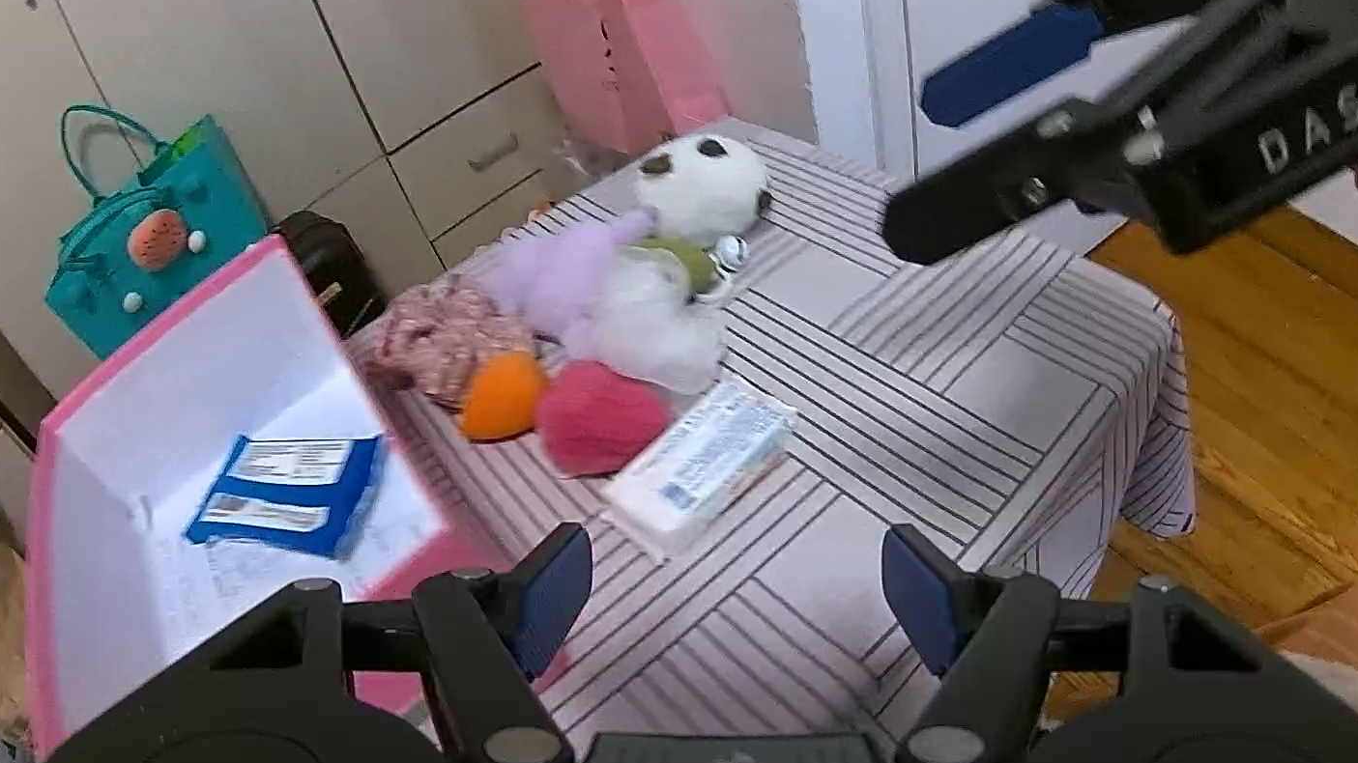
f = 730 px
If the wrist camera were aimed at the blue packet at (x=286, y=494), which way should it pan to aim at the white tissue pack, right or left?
right
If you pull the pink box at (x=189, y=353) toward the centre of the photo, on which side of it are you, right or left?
right
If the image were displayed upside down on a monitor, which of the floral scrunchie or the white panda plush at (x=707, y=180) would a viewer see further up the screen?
the floral scrunchie
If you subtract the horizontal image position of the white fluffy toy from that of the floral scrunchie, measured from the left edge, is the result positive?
no
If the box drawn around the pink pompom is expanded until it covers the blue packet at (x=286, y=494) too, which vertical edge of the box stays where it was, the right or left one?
right
